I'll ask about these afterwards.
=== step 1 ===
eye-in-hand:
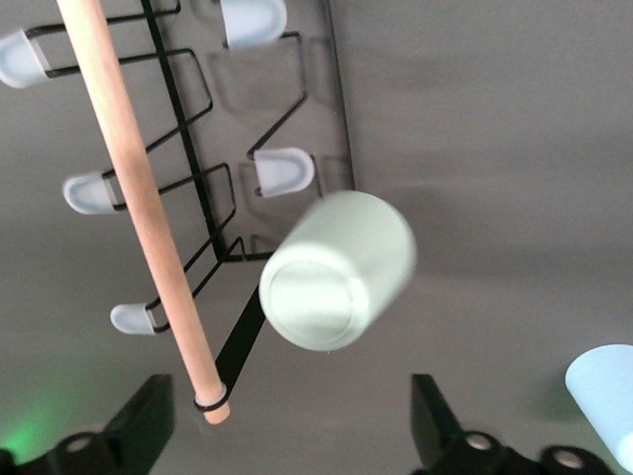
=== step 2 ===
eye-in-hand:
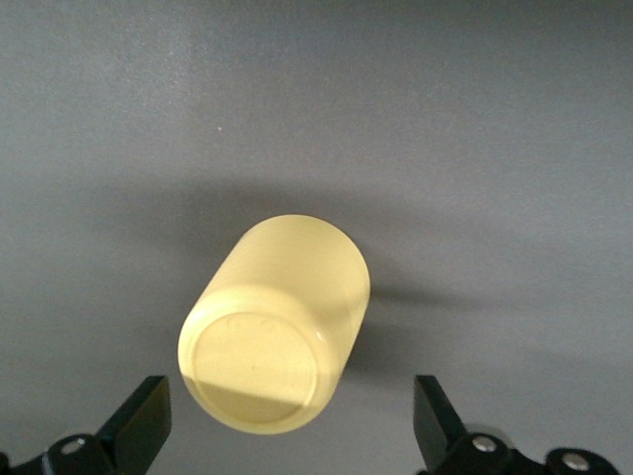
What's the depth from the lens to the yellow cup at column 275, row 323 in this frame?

Looks like 12.9 cm.

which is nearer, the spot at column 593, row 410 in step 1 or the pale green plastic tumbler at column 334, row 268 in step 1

The pale green plastic tumbler at column 334, row 268 in step 1 is nearer.

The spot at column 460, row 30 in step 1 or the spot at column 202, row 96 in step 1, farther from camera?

It's the spot at column 202, row 96 in step 1.

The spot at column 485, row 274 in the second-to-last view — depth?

35.7 cm.

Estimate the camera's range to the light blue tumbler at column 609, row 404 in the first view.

33.1 cm.

